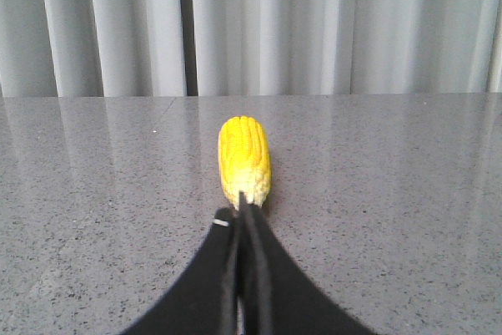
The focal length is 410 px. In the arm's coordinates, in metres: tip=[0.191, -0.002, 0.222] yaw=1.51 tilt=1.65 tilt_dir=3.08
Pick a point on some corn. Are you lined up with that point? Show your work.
Corn: pixel (243, 149)
Where the gripper would land, going straight down: below the image
Gap right in the image ≈ 0.000 m
Gap up in the image ≈ 0.243 m
Image right, in the arm's axes = (cos(yaw), sin(yaw)) = (cos(1.51), sin(1.51)) = (0.061, 0.998)
Image up, in the arm's axes = (-sin(yaw), cos(yaw)) = (-0.998, 0.061)
Move = gap right · image right + gap up · image up = 0.000 · (0.061, 0.998) + 0.243 · (-0.998, 0.061) = (-0.243, 0.015) m
Target = tip + move = (0.191, -0.002) + (-0.243, 0.015) = (-0.052, 0.013) m
Length of the move = √((-0.243)² + 0.015²) = 0.243 m
Lined up (within 0.02 m)? 0.243 ≥ 0.02, so no
